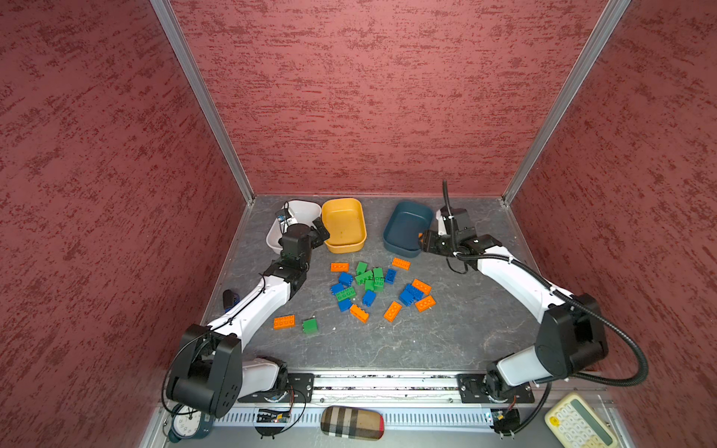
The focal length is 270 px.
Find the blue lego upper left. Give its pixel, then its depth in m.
(345, 278), 0.959 m
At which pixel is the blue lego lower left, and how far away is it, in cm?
(343, 306), 90.9 cm
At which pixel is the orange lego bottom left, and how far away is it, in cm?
(358, 312), 87.2 cm
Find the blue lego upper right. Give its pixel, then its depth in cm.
(391, 274), 97.6 cm
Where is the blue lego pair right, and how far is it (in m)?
(410, 294), 0.913 m
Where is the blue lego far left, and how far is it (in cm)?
(337, 288), 94.0 cm
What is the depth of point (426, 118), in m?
0.972
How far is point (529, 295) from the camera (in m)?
0.501
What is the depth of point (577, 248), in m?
0.866
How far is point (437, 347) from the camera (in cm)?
83.3
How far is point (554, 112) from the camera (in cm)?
93.8
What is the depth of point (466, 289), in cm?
95.8
